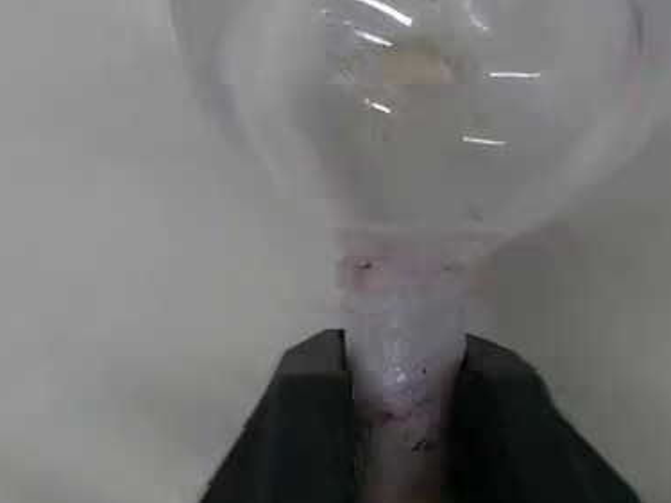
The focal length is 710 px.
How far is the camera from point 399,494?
0.08 meters

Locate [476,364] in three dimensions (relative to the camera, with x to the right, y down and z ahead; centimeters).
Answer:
(1.6, 1.3, 8.0)

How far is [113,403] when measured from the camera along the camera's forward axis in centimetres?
12.3

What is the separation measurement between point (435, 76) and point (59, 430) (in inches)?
3.49

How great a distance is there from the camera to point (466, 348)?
0.277ft

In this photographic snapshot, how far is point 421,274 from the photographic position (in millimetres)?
81

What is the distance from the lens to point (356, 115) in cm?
11.2

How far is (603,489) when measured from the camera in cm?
6.5

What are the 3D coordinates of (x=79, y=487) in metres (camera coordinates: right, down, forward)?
(-0.045, 0.042, 0.121)

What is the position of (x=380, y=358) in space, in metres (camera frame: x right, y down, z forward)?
(0.005, 0.012, 0.080)

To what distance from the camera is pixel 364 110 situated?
0.369 ft

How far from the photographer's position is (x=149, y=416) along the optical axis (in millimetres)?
122

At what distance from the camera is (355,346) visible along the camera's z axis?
8.1 centimetres
